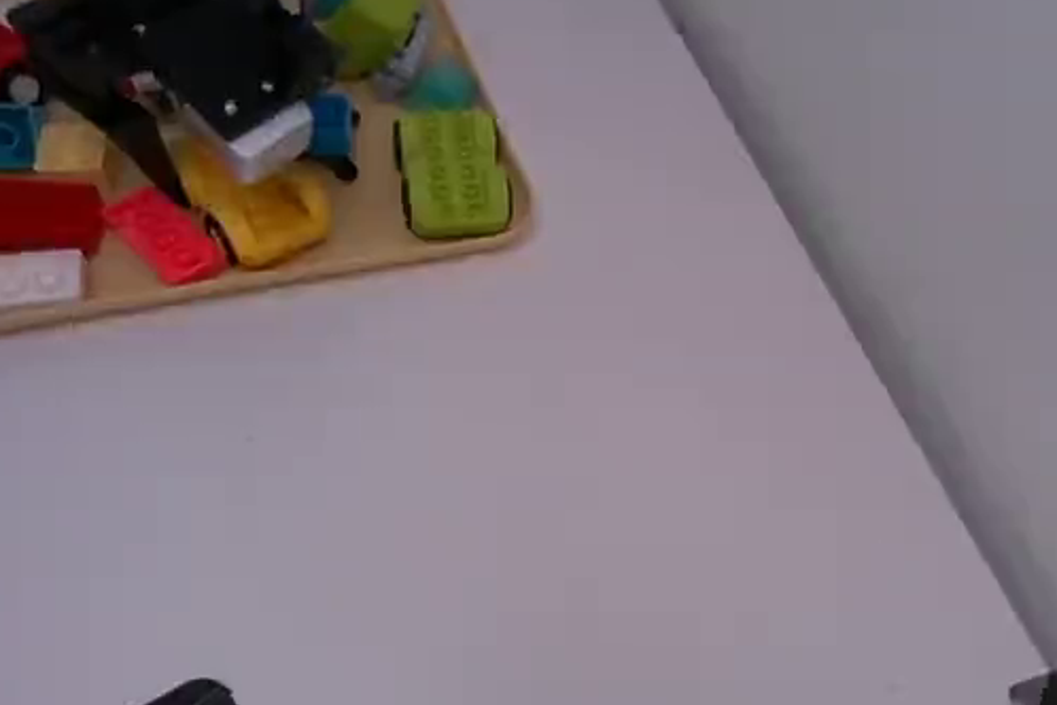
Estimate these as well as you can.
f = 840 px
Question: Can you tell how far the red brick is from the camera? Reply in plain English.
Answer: Approximately 0.435 m.

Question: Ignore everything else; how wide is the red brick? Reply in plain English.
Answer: It measures about 0.032 m.

